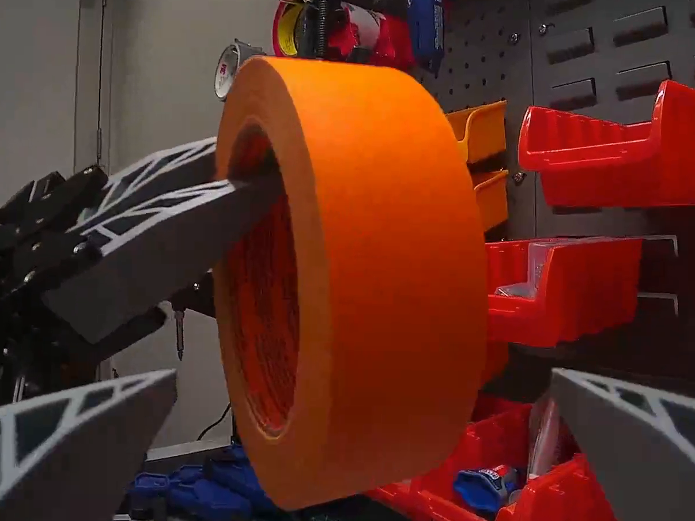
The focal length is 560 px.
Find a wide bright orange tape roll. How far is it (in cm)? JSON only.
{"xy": [351, 301], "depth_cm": 10.7}
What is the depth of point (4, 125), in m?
2.003
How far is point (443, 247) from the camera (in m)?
0.113
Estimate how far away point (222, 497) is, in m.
0.610
